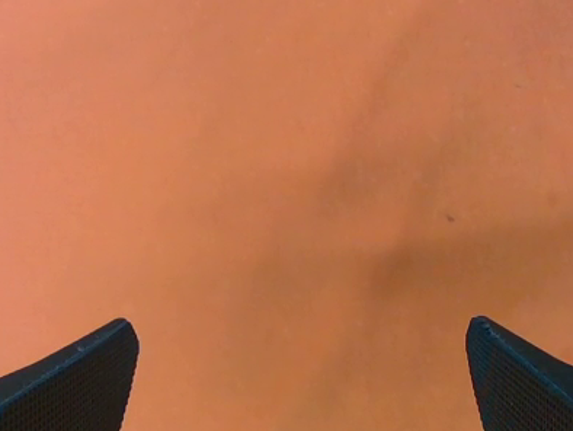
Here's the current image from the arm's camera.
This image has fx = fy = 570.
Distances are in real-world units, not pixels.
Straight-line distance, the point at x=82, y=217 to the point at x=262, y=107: 11 cm.
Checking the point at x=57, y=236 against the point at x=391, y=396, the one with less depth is the point at x=391, y=396.
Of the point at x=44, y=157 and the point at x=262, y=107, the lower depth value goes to the point at x=262, y=107.
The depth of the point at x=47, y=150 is 30 cm.
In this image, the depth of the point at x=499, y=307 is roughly 23 cm.
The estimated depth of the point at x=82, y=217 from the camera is 30 cm.
